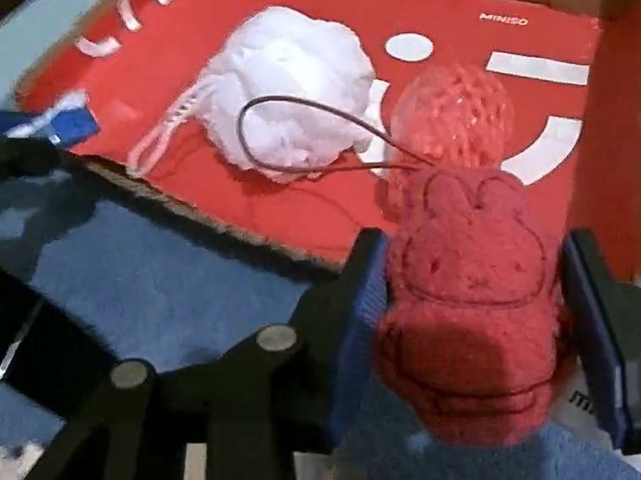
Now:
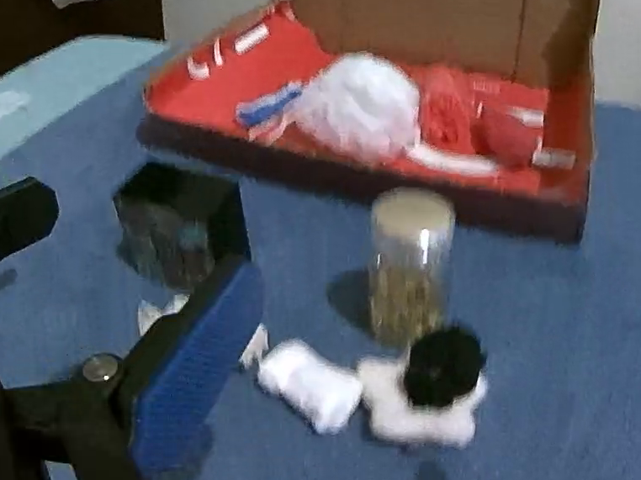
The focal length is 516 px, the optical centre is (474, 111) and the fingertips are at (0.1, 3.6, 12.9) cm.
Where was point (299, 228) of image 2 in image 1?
[188, 302]
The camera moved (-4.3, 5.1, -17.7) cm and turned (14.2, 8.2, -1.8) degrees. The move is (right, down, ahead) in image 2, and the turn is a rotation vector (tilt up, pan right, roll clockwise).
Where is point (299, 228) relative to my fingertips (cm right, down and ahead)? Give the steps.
Match in image 1: (188, 302)
Lens distortion: too large to triangulate
Depth by eye ≈ 32.8 cm
Right of the camera ≈ -11.8 cm
Down from the camera ≈ 7.9 cm
From the fingertips = (right, down, depth) − fingertips = (-11.8, 7.9, 32.8) − (0.1, 3.6, 12.9) = (-11.9, 4.3, 19.9) cm
Between the fingers? no
